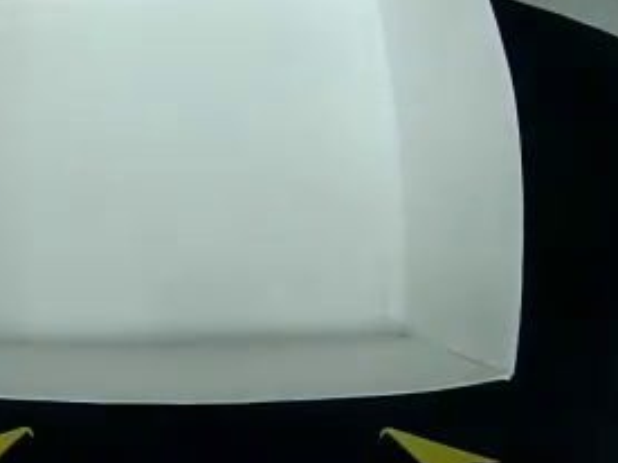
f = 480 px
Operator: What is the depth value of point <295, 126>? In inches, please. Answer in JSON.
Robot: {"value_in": 14.1}
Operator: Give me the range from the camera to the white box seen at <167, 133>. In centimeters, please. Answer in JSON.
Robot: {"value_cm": 33.7}
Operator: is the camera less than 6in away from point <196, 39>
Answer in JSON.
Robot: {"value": false}
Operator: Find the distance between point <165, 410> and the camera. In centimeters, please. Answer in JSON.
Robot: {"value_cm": 32.5}
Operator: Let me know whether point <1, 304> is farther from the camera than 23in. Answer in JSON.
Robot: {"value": false}
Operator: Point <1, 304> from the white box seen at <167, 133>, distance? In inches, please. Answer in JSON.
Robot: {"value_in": 7.2}
